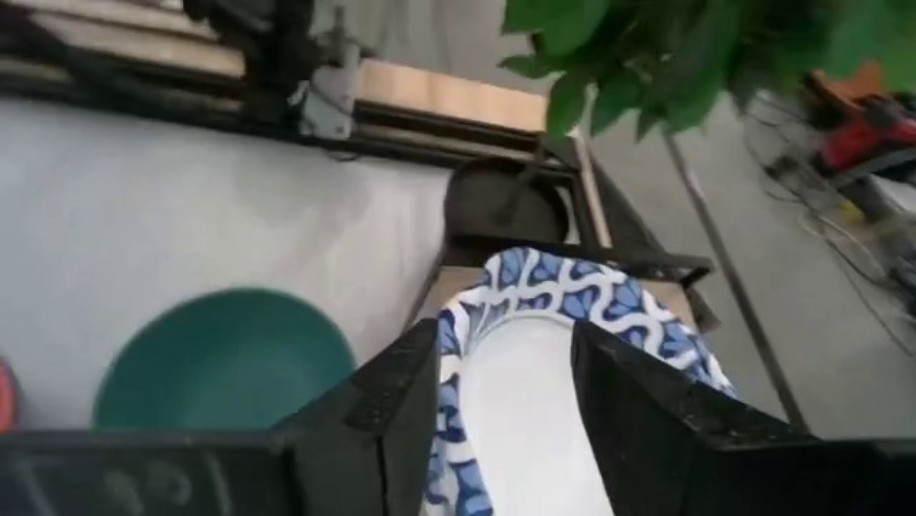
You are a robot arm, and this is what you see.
1. up/down in my cam frame to face the patterned bowl at [537, 351]
Answer in JSON.
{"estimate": "down"}
2. How far back from the lens is the patterned bowl at [537, 351] in centimeters? Answer in JSON.
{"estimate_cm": 26.8}
3. How far to the side of the end effector does the patterned bowl at [537, 351] lie in centimeters? Answer in JSON. Positive means left.
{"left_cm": -3.4}
